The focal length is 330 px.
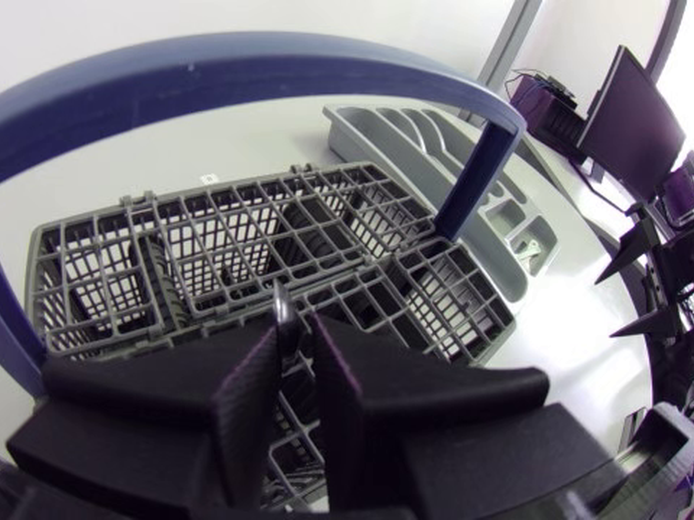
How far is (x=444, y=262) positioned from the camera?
0.186 meters

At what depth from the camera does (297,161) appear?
0.405 metres

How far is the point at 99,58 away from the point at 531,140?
1313mm

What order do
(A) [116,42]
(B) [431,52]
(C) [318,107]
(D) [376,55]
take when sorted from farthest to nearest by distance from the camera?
(B) [431,52] > (C) [318,107] > (A) [116,42] > (D) [376,55]

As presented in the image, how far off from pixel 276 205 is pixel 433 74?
0.115 meters

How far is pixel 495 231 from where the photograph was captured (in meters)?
0.383

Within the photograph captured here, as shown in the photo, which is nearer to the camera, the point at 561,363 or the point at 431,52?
the point at 561,363

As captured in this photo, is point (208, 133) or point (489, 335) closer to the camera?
point (489, 335)

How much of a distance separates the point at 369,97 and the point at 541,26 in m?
1.531

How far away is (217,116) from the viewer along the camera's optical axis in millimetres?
415

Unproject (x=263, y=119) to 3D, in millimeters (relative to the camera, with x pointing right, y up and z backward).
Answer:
(-122, 213, -450)

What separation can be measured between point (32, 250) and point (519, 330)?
44.0cm

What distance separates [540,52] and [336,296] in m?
2.194

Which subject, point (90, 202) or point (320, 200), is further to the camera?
point (90, 202)

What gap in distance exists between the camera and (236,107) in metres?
0.446

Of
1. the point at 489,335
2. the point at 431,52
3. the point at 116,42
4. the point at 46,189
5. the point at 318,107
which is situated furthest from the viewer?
the point at 431,52

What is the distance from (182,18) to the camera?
1.194 ft

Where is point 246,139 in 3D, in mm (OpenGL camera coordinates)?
(-132, 161, -400)

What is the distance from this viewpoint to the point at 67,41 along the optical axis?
253 mm

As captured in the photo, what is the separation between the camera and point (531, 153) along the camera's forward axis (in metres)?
1.021

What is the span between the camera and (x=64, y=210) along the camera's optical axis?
22.9 centimetres

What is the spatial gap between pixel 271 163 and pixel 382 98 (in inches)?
16.87

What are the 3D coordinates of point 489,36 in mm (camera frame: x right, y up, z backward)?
(595, 848, -979)
